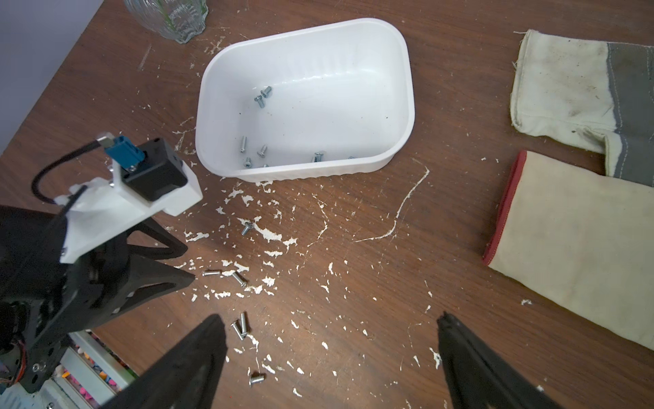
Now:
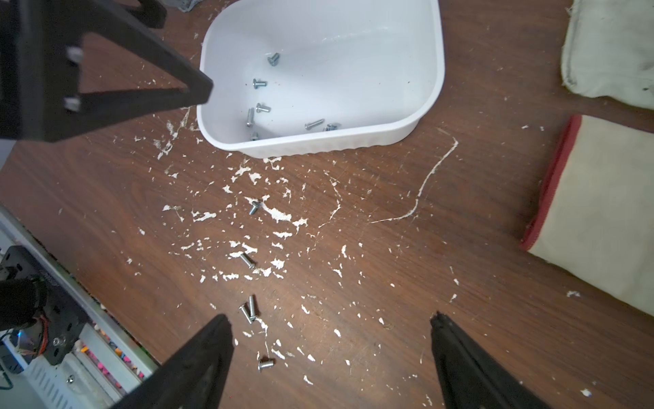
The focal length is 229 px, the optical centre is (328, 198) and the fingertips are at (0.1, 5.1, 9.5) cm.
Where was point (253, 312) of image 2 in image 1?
[245, 329]
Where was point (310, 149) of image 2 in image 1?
[299, 175]
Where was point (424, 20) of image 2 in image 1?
[397, 69]
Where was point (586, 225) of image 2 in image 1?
[532, 243]
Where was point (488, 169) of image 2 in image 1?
[454, 194]
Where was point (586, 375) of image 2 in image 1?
[539, 373]
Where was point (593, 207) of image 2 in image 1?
[538, 228]
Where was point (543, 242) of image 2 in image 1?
[499, 257]
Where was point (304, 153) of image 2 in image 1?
[294, 178]
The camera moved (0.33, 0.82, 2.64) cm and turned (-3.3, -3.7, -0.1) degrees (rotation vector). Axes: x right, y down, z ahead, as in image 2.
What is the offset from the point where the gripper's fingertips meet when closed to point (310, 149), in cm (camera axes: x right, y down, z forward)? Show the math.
In image 1: (299, 175)
Lens distortion: small, but non-square pixels can throw off triangulation
Depth by eye ≈ 25.0 cm
Right of the camera ≈ -2.0 cm
Down from the camera ≈ -5.0 cm
From the fingertips = (right, down, depth) - fingertips = (-2.0, -5.0, 25.0) - (0.1, 5.1, 9.5) = (-2.1, -10.1, 15.5) cm
Is that point where the fingertips would close? no
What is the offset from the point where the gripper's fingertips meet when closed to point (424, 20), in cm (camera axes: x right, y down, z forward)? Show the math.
In image 1: (397, 69)
Lens distortion: small
With the camera's turn undone = (397, 69) rotated by (3.3, 3.7, 0.1) degrees = (417, 48)
Shift in y = 48 - 20 = 28 px
Pixels from centre = 48 - 198 = -150 px
Depth = (focal length · move down - pixels from centre · move ahead) / shift = (229 · 0.82 - (-150) · 2.64) / 28 = (187.78 - (-396)) / 28 = 583.78 / 28 = 20.8 cm
Right of the camera ≈ 8.7 cm
Down from the camera ≈ -15.1 cm
From the fingertips = (right, down, depth) - fingertips = (8.7, -15.1, 20.8) - (0.1, 5.1, 9.5) = (8.6, -20.2, 11.3) cm
Is that point where the fingertips would close? no
